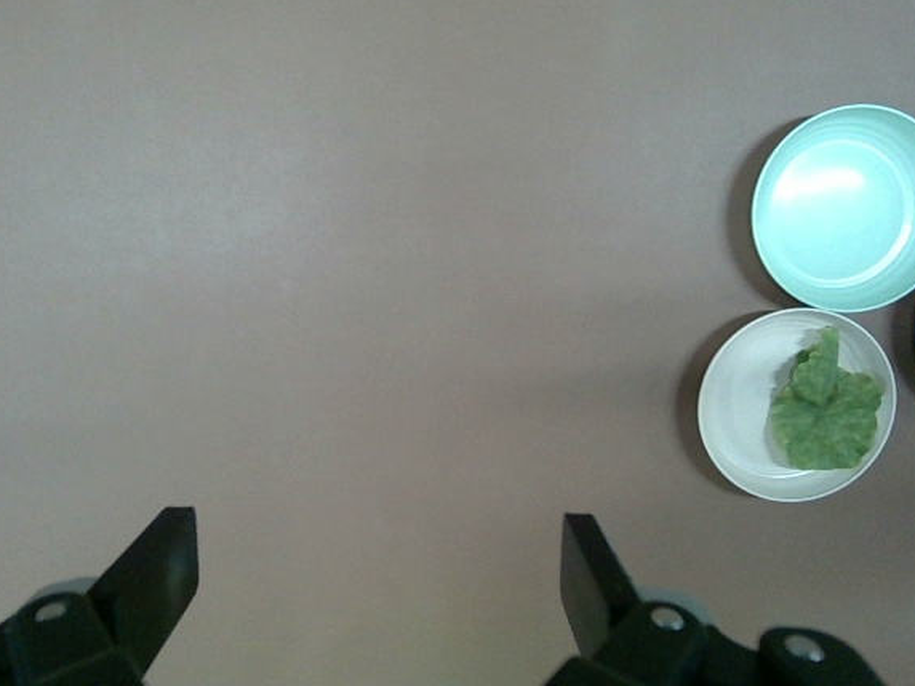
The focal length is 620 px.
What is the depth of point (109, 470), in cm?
63.7
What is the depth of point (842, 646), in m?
0.10
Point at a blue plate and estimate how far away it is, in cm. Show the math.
Pixel: (839, 202)
Edge pixels: (839, 107), (839, 311)
Size in pixels = 311 − 107 = 204 px
True size ≈ 19.6 cm
Distance from the camera = focal length × true size / size in pixels = 620 × 19.6 / 204 = 59.6 cm
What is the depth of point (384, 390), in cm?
63.1
